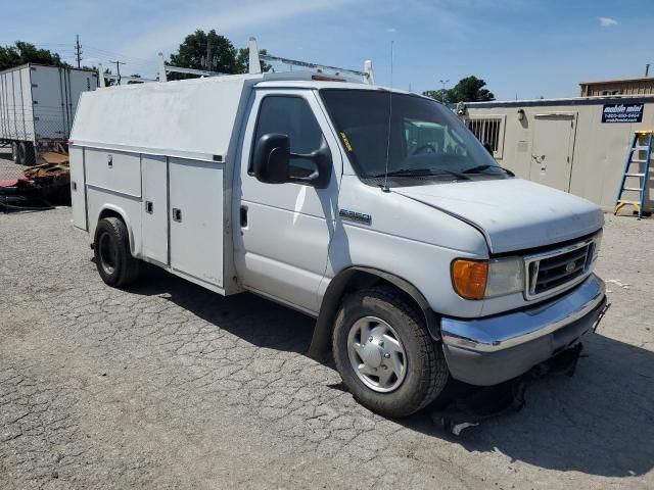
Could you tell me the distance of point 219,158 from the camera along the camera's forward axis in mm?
4438

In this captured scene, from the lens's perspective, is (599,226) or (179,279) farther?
(179,279)

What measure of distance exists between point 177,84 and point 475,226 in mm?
3322

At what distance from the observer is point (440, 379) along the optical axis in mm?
3371

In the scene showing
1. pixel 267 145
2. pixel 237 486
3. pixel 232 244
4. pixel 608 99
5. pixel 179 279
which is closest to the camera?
pixel 237 486

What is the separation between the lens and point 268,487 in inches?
116

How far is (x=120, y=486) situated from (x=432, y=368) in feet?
6.11

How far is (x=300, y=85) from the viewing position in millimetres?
4117

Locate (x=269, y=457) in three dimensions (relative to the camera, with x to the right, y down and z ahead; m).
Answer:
(-0.34, 1.24, 3.20)

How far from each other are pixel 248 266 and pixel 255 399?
110cm

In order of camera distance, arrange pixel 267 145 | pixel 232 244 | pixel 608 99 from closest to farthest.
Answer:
pixel 267 145
pixel 232 244
pixel 608 99

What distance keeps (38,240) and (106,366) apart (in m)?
5.25

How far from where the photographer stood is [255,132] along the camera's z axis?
4332 millimetres

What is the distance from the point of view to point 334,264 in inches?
149

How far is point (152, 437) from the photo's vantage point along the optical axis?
337cm

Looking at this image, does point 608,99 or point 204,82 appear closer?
point 204,82

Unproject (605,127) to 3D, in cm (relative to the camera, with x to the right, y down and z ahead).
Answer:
(665, -282, 1313)

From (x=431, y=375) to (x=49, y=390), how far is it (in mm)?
2663

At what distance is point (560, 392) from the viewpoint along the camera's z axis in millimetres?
4098

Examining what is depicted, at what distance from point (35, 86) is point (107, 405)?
20.5 metres

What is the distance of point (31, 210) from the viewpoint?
1134 centimetres

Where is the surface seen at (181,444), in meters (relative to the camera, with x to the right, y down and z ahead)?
(-0.88, 1.20, 3.30)

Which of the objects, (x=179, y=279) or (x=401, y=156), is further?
(x=179, y=279)
